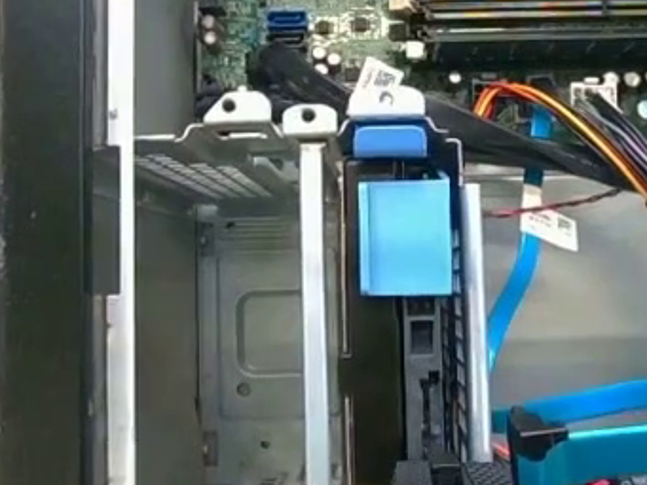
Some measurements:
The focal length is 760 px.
How far are the disk at (433, 372) and the silver drive cage at (314, 313) from each other?
Answer:
31 mm
depth from camera for the disk at (433, 372)
a. 935 mm b. 305 mm c. 534 mm d. 174 mm
Answer:
d. 174 mm
the camera and the silver drive cage at (314, 313) less than 100 mm apart?
a. Yes b. No
Answer:
b. No
Depth comparison between pixel (498, 146) and pixel (224, 74): which is farther?
a. pixel (224, 74) b. pixel (498, 146)
Answer:
a. pixel (224, 74)
